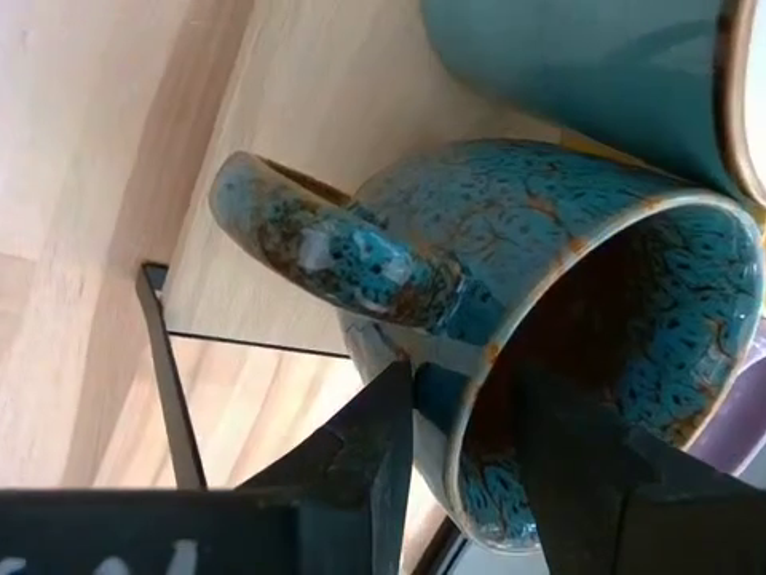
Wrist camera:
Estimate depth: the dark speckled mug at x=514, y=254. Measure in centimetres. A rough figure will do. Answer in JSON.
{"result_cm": 10}
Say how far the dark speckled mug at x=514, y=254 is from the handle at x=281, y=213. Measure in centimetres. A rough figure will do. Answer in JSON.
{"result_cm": 4}
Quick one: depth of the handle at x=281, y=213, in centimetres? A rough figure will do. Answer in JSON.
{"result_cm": 9}
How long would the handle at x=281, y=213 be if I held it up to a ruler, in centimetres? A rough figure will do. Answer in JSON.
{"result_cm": 6}
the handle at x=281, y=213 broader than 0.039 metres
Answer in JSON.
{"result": false}
